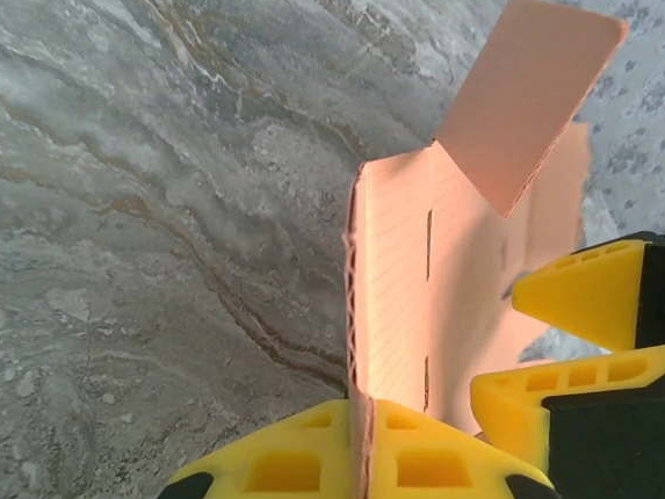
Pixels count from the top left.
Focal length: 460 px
How far into the scene is pixel x=258, y=420, counting from the camera?
[A] 78 millimetres
[B] 143 millimetres
[C] 43 millimetres
[D] 262 millimetres

[B] 143 millimetres

Is pixel x=304, y=120 or is pixel x=45, y=442 the farther one from the camera?
[A] pixel x=45, y=442
[B] pixel x=304, y=120

[B] pixel x=304, y=120

Of the two, pixel x=51, y=145 and pixel x=595, y=200, which one is farther back?
[A] pixel x=595, y=200
[B] pixel x=51, y=145

[A] pixel x=595, y=200

